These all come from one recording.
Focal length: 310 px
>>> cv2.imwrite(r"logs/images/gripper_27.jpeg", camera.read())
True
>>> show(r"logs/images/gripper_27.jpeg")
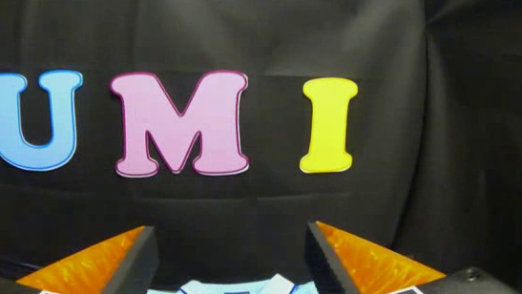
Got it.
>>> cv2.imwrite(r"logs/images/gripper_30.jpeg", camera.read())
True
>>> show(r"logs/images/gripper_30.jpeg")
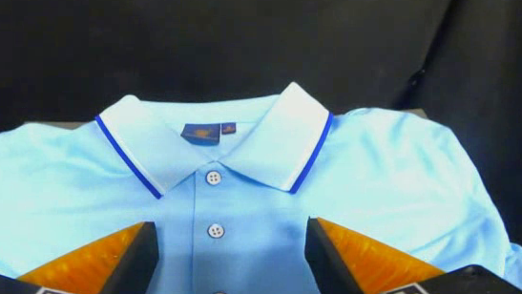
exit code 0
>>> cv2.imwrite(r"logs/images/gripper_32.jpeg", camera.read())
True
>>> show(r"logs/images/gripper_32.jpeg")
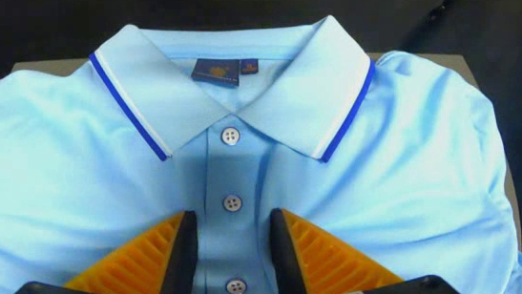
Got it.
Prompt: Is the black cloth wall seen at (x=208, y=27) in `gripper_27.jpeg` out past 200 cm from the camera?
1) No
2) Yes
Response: 1)

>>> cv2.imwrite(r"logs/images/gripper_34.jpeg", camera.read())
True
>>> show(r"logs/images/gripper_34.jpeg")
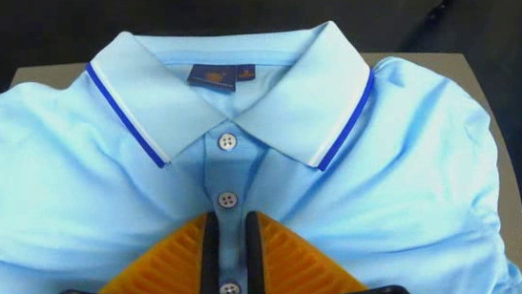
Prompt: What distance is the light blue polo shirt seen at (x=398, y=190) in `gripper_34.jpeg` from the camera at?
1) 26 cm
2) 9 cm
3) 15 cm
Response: 3)

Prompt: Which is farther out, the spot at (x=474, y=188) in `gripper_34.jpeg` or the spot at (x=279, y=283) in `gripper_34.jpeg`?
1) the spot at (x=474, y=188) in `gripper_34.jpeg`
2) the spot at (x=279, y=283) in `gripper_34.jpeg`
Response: 1)

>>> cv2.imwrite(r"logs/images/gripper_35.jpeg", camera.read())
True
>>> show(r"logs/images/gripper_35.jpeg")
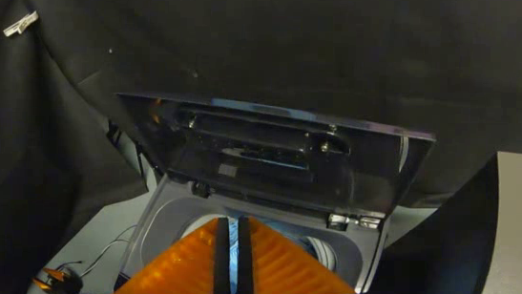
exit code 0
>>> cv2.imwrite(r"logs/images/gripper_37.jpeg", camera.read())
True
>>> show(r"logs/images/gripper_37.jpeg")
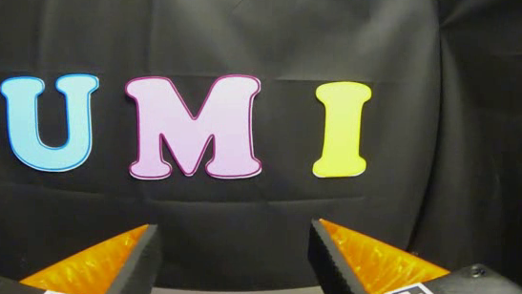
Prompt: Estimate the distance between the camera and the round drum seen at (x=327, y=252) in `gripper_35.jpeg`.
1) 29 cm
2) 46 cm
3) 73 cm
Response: 2)

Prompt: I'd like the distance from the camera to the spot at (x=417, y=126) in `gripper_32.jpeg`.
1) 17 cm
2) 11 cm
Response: 1)

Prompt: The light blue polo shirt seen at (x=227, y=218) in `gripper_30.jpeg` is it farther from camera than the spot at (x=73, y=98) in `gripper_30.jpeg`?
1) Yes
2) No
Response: 2)

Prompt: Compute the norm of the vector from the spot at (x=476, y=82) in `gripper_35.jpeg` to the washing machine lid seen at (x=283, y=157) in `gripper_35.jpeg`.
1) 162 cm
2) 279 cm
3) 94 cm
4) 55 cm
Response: 4)

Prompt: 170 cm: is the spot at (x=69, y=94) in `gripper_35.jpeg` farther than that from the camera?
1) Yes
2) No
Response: 2)

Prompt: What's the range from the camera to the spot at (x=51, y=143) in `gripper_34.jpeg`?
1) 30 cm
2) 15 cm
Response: 2)

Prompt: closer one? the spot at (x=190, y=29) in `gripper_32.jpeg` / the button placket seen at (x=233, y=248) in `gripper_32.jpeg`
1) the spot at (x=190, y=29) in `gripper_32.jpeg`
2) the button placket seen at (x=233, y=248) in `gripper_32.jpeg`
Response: 2)

